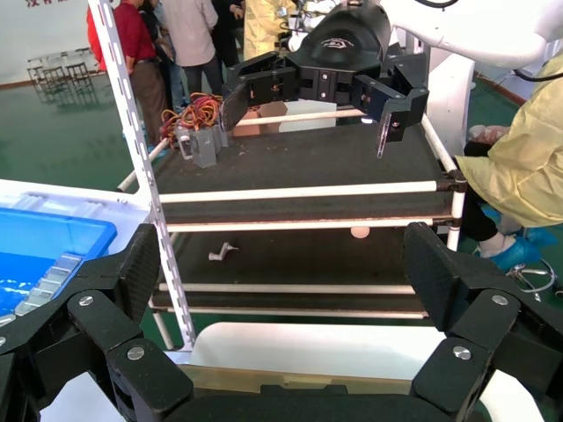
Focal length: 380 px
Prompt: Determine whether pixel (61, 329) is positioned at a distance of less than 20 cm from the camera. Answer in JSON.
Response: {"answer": true}

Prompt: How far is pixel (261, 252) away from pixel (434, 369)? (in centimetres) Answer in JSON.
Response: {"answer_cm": 146.6}

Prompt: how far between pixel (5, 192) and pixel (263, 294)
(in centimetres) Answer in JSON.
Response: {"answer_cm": 89.8}

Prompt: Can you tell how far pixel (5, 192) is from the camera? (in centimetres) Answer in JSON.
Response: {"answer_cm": 66.8}

